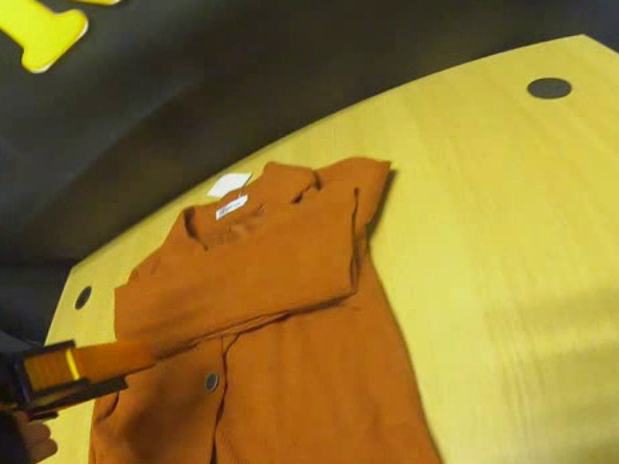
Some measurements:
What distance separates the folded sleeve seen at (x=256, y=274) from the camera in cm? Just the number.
43.8
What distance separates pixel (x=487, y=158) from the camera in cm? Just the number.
40.4
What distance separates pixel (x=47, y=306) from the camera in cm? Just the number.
87.8
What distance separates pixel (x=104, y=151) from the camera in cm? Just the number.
61.5
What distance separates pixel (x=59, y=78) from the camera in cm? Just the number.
48.5
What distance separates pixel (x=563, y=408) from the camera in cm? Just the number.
21.1
